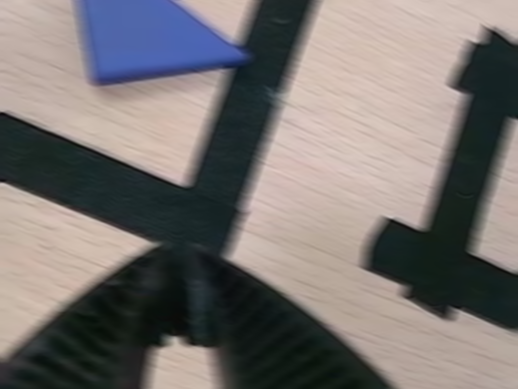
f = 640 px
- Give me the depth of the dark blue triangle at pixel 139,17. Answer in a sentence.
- The depth is 0.187m.
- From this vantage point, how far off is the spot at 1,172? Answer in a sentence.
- That's 0.181m.
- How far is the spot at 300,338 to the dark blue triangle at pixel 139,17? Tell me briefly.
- Just about 0.118m.
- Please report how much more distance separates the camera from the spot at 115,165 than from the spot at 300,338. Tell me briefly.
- About 0.085m.
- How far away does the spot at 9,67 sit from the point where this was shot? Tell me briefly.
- Depth: 0.184m.
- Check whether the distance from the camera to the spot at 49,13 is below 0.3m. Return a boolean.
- True
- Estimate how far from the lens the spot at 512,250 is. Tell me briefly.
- Roughly 0.223m from the viewpoint.
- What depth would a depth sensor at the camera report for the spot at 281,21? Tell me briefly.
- 0.207m or so.
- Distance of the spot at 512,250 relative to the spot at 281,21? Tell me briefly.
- Best guess: 0.109m.
